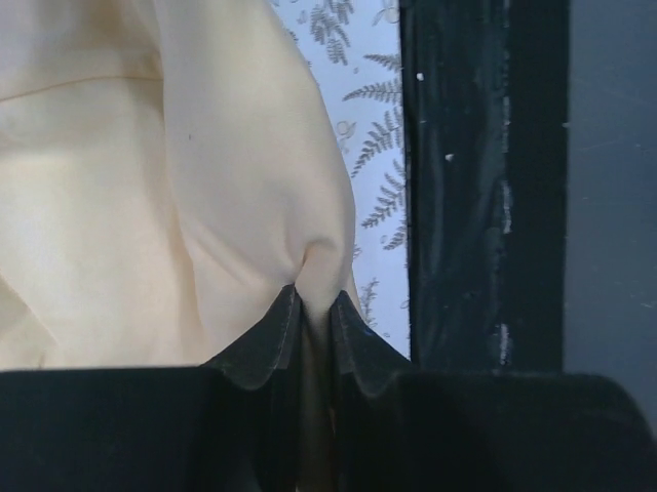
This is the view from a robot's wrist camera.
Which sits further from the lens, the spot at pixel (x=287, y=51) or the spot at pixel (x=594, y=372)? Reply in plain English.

The spot at pixel (x=594, y=372) is further away.

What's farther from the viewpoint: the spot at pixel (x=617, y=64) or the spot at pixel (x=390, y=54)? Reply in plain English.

That would be the spot at pixel (x=617, y=64).

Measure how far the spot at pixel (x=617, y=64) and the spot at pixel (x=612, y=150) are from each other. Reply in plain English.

Close to 62 millimetres.

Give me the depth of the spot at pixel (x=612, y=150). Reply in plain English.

It's about 295 millimetres away.

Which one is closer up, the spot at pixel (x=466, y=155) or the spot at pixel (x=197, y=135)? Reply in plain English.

Pretty sure it's the spot at pixel (x=197, y=135).

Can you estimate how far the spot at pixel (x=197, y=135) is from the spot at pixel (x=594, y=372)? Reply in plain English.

Around 337 millimetres, point to point.

